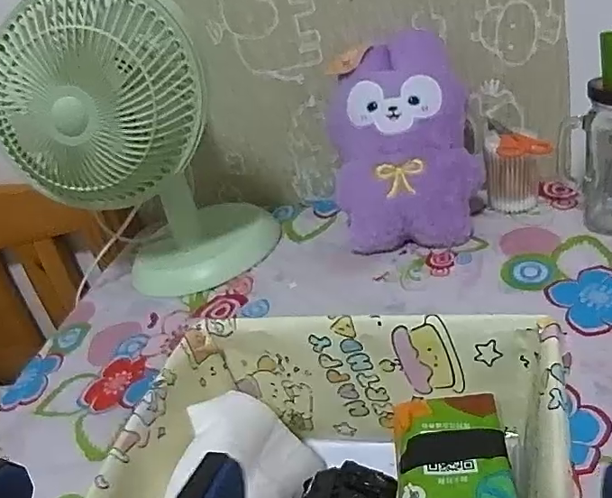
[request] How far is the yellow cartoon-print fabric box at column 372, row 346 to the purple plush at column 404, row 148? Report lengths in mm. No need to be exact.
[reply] 266
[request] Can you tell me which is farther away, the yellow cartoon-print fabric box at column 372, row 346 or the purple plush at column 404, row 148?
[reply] purple plush
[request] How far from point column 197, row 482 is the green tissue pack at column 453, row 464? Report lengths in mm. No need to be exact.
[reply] 154
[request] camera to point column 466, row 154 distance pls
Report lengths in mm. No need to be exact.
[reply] 504
